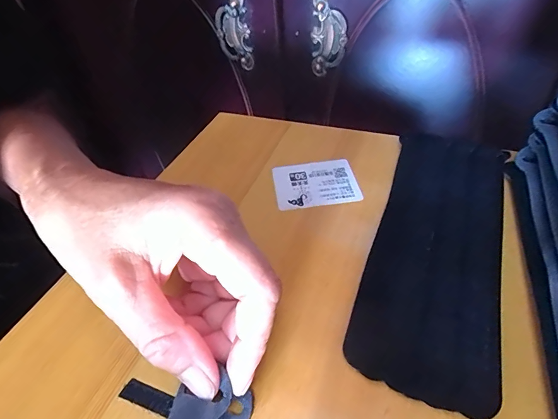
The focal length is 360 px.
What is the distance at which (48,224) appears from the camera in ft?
0.53

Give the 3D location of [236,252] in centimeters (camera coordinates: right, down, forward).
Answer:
(-1.7, 1.7, 14.6)

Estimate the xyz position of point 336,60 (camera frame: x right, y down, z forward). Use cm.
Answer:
(6.7, -17.1, 41.7)

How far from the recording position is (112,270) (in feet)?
0.48

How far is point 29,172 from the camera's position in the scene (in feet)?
0.59

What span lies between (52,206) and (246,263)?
8.9 cm

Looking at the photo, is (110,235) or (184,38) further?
(184,38)

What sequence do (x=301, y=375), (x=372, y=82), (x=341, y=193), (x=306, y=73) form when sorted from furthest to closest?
(x=372, y=82), (x=306, y=73), (x=341, y=193), (x=301, y=375)

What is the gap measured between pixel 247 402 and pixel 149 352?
4.9 cm

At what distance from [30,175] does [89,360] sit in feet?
0.30

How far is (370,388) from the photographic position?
6.20 inches

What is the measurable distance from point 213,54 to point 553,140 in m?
0.38

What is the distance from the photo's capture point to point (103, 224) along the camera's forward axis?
152 mm

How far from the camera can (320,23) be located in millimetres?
393

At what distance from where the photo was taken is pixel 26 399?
0.17 m

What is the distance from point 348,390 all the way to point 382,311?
1.62 inches

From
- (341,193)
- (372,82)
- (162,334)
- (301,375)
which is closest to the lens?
(162,334)

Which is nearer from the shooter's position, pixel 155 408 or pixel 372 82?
pixel 155 408

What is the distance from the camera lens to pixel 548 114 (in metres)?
0.23

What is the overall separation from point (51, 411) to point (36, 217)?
0.09 metres

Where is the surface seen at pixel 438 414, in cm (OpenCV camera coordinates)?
(6.6, 8.4, 14.8)

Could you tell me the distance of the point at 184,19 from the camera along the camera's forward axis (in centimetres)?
44.6

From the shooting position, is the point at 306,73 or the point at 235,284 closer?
the point at 235,284
